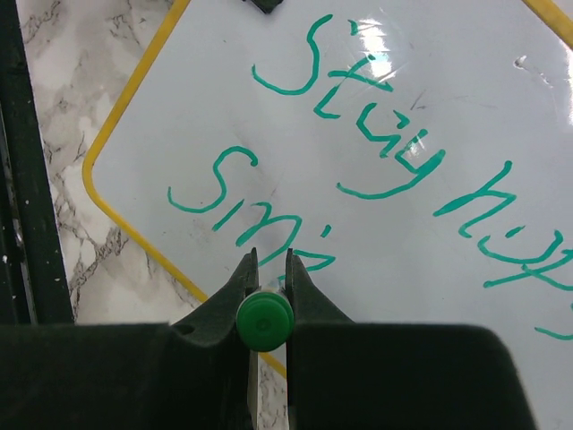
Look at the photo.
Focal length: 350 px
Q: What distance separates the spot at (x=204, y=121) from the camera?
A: 17.5 centimeters
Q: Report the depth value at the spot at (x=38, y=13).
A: 24.9 centimeters
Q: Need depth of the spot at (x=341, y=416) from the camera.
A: 3.4 centimeters
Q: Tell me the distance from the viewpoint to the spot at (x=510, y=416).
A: 3.3 centimeters
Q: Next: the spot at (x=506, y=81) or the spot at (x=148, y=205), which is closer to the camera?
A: the spot at (x=506, y=81)
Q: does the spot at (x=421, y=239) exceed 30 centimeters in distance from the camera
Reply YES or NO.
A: NO
